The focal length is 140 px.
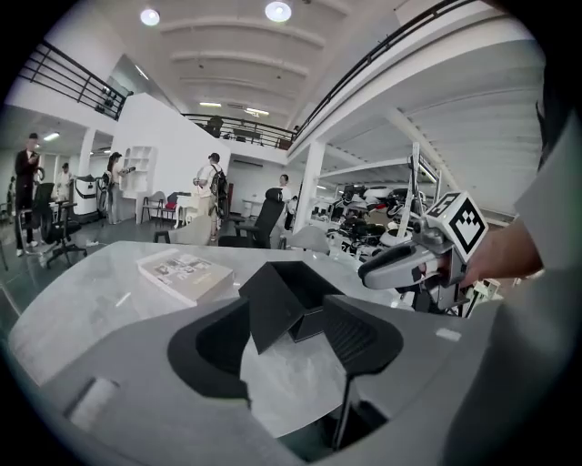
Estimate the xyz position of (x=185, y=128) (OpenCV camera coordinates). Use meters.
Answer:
(-2.654, -2.581, 2.508)

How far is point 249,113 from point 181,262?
8.561 metres

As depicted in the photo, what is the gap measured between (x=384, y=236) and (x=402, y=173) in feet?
2.283

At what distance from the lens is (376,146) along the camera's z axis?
8.126 ft

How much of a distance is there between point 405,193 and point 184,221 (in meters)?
4.126

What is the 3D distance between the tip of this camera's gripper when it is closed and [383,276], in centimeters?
12.4

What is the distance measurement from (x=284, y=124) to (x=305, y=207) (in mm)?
6460

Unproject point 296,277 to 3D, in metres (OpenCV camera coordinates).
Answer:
(0.023, 0.160, 0.447)

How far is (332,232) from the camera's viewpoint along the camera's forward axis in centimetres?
176.5

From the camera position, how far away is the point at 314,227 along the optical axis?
5.200 feet

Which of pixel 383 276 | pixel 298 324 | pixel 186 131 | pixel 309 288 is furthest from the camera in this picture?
pixel 186 131

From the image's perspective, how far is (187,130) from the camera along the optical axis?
254.2 cm

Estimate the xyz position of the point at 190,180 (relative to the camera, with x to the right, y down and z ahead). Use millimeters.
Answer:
(-2515, -1244, 2914)

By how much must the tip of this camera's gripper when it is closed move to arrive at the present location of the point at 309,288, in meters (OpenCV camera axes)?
(0.051, 0.125, 0.282)

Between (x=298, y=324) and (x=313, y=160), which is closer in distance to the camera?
(x=298, y=324)

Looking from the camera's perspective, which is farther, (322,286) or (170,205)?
(170,205)

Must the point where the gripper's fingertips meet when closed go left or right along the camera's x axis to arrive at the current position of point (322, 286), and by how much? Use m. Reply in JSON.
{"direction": "right", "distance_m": 0.080}

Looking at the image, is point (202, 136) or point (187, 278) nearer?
point (187, 278)

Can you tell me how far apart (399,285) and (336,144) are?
3.648 m

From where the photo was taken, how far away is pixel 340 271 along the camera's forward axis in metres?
0.648

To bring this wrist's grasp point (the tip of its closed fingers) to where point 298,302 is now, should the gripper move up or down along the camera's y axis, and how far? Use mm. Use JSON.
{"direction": "down", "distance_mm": 84}

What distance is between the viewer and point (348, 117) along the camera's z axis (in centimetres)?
154.7

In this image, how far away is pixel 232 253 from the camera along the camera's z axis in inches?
24.29

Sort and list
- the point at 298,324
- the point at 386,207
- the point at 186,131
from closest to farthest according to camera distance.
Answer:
the point at 298,324
the point at 386,207
the point at 186,131

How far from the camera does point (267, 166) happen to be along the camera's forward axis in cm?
530.0

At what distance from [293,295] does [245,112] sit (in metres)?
8.846

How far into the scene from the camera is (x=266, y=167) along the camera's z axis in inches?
209.06
